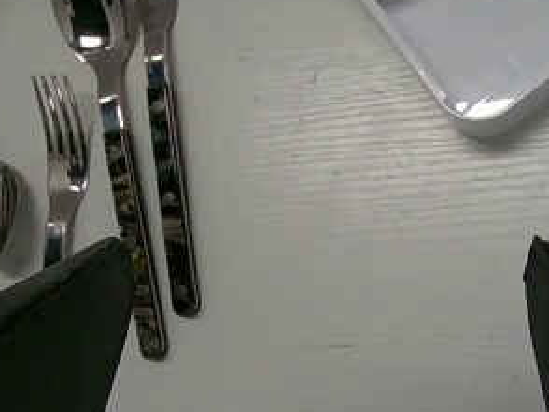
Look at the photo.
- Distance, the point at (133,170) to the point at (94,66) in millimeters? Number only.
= 60
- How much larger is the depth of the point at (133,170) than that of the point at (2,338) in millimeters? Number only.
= 276
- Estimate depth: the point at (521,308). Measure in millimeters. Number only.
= 312
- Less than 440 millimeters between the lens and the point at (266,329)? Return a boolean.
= True
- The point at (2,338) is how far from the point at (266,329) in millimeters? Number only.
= 256
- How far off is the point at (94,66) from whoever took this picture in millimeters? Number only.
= 389
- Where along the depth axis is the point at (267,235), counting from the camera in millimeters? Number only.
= 356
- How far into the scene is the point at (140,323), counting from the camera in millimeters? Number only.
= 368
